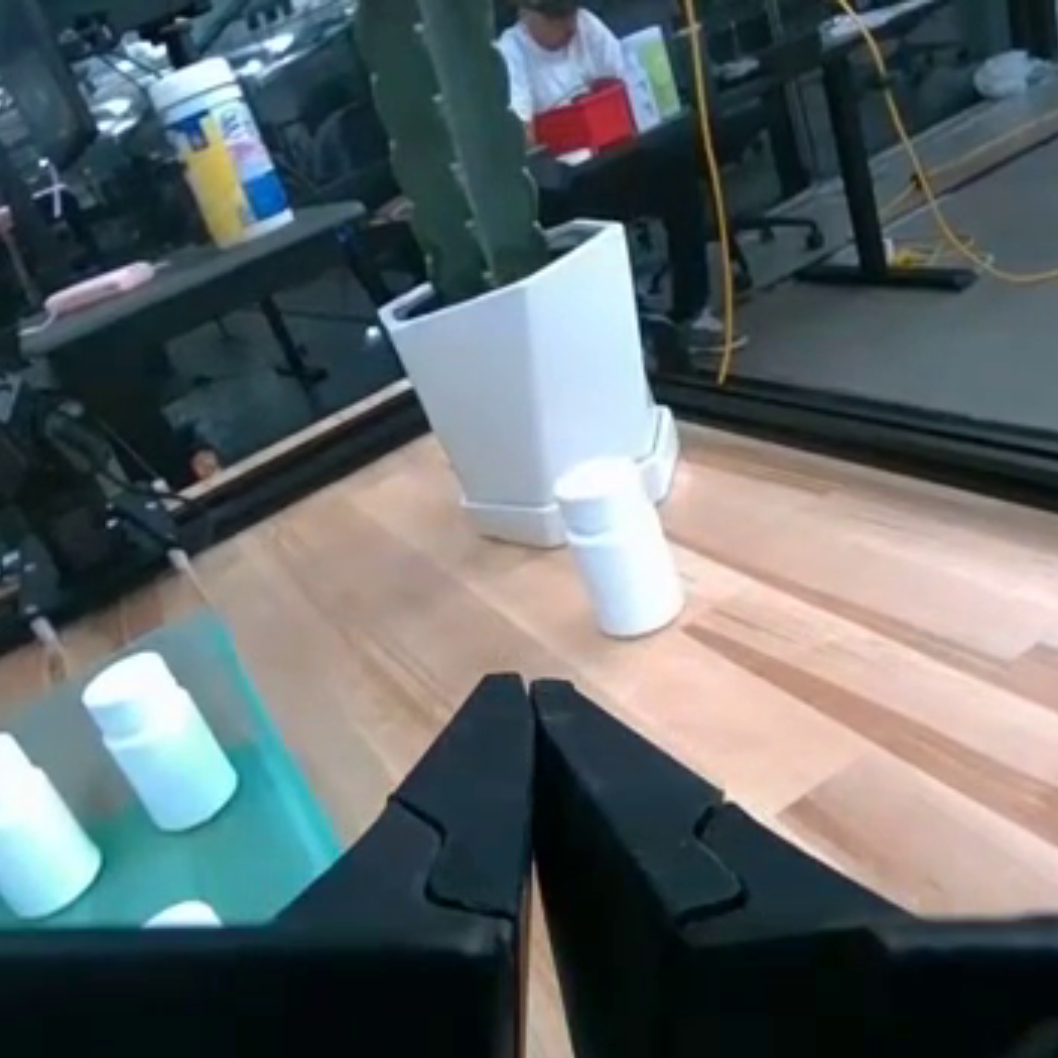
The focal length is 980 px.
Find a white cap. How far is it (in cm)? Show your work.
Pixel: (137, 681)
Edges: (95, 717), (167, 672)
Span in pixels = sqrt((167 - 95)^2 + (717 - 672)^2) = 85 px
True span ≈ 3.4 cm
Depth = focal length * true span / span in pixels = 980 * 3.4 / 85 = 39.2 cm
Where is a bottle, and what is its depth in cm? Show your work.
Pixel: (158, 736)
Edges: (115, 666), (208, 822)
Span in pixels = sqrt((208 - 115)^2 + (822 - 666)^2) = 182 px
True span ≈ 7.9 cm
Depth = focal length * true span / span in pixels = 980 * 7.9 / 182 = 42.5 cm
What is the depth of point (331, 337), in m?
3.52
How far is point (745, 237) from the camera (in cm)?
385.5
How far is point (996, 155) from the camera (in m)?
3.94
